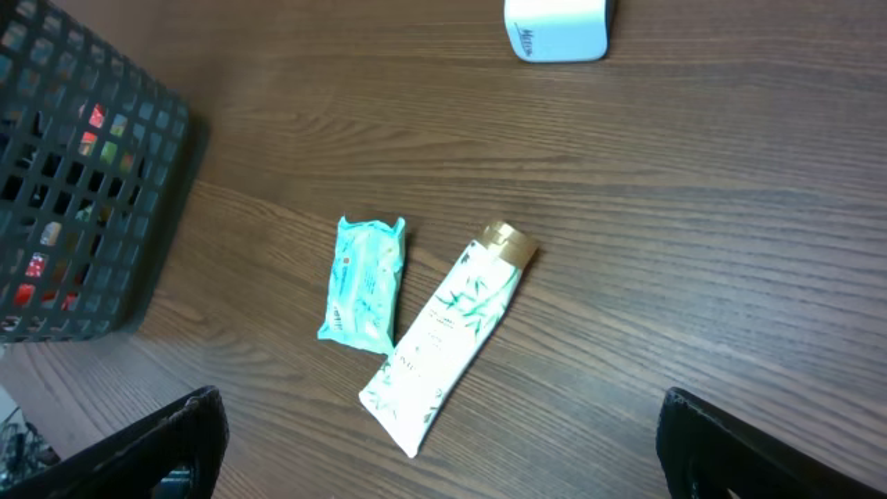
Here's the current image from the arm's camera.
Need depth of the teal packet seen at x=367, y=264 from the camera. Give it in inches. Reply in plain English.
The teal packet seen at x=367, y=264 sits 17.0 in from the camera.
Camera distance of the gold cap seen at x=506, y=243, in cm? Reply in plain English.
The gold cap seen at x=506, y=243 sits 36.3 cm from the camera.
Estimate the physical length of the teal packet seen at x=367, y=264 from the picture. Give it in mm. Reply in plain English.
The physical length of the teal packet seen at x=367, y=264 comes to roughly 121 mm.
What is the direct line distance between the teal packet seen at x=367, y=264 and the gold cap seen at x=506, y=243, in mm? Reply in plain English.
The straight-line distance between the teal packet seen at x=367, y=264 and the gold cap seen at x=506, y=243 is 142 mm.
